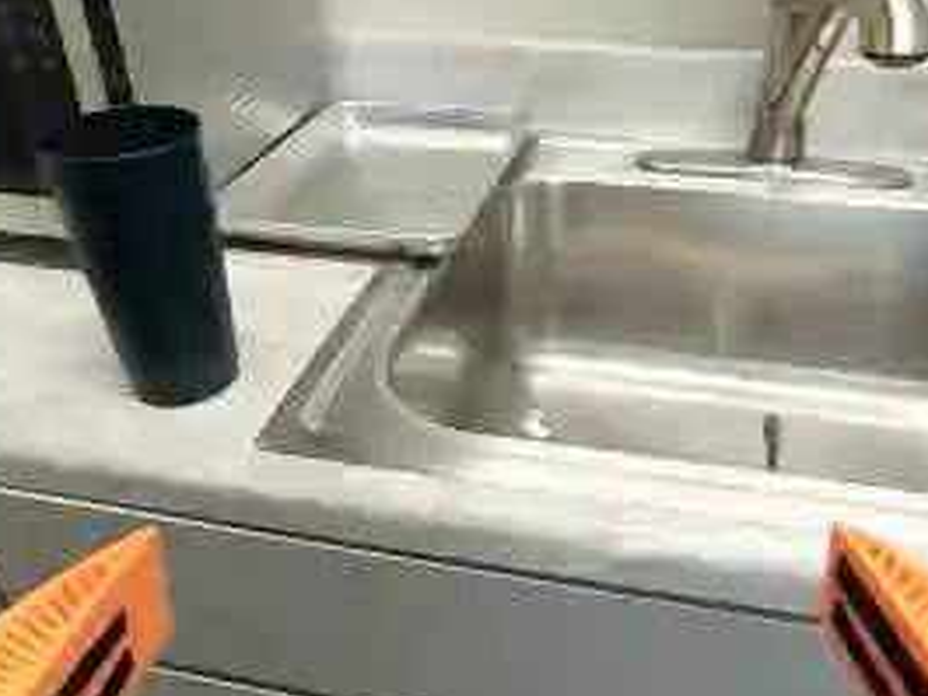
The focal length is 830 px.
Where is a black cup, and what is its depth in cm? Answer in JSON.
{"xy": [124, 169], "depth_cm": 43.1}
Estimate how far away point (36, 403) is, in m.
0.534
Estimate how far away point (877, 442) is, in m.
0.810
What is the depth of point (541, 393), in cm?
86.8
